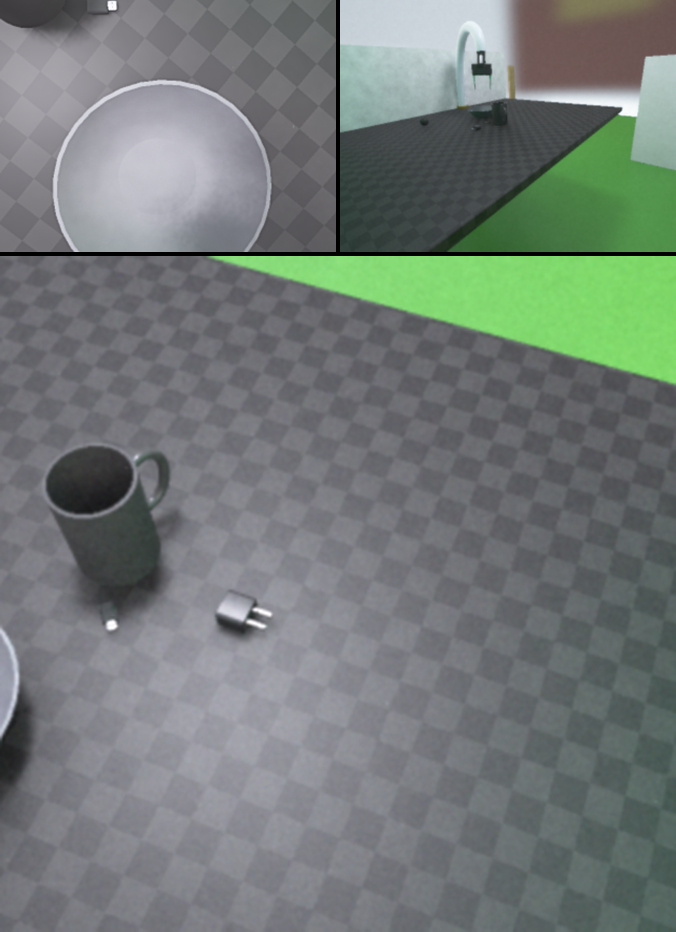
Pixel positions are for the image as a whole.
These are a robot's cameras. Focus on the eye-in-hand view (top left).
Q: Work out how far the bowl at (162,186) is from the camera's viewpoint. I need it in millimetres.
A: 277 millimetres
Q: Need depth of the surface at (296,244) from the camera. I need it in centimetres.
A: 30.4 centimetres
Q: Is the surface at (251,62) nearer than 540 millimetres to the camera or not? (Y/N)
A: Y
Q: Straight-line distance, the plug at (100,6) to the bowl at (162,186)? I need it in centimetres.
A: 17.4 centimetres
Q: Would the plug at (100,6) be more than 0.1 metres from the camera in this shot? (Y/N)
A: Y
